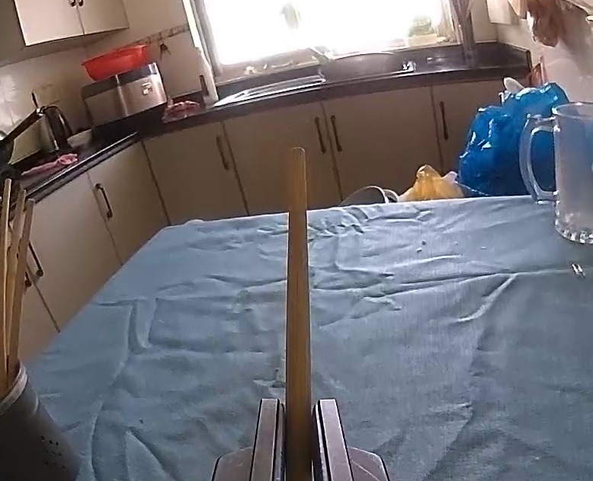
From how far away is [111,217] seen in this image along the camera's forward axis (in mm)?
1550

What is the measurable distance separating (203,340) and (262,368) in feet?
0.288

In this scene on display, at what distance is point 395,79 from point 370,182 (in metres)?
0.377

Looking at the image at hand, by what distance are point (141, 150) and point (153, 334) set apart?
1431 millimetres

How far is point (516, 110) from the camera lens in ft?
2.447

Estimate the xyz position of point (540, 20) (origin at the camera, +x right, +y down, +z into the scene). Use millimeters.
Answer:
(571, -538, 915)

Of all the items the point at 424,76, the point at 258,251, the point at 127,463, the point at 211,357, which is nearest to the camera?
the point at 127,463

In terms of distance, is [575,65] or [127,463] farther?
[575,65]

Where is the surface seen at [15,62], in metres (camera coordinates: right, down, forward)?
(-1.242, -0.835, 1.722)

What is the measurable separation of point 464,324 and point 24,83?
2.108 metres

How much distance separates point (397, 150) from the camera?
1555 mm

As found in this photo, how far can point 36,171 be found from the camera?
4.771ft

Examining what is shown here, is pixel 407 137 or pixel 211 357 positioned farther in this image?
pixel 407 137

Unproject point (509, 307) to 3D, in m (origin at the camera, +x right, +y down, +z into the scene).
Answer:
(0.199, 0.058, 0.401)

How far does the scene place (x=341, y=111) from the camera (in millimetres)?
1547

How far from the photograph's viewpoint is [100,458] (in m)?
0.325

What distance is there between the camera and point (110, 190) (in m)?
1.559

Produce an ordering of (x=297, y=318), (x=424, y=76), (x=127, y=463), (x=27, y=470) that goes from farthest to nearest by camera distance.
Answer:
1. (x=424, y=76)
2. (x=127, y=463)
3. (x=27, y=470)
4. (x=297, y=318)

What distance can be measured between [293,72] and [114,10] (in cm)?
94.7

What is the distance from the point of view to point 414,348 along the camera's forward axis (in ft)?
1.253

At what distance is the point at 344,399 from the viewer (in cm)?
34.5

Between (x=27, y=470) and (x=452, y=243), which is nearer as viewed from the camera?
(x=27, y=470)

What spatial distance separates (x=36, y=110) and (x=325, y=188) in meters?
1.011
